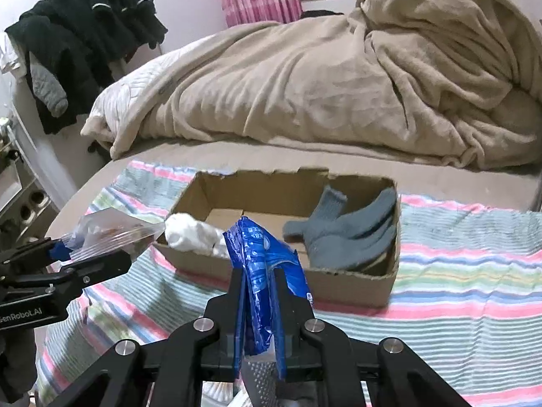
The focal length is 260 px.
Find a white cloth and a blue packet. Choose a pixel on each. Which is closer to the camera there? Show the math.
White cloth: pixel (194, 230), depth ≈ 24.6 cm
Blue packet: pixel (261, 264), depth ≈ 12.4 cm
Comparison: 12.4 < 24.6
Answer: blue packet
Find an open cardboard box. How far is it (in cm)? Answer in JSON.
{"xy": [344, 290], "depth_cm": 20.2}
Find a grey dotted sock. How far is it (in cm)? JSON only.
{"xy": [273, 402], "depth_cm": 15.4}
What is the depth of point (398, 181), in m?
0.376
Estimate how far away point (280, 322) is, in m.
0.079
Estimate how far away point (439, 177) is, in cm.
35.7
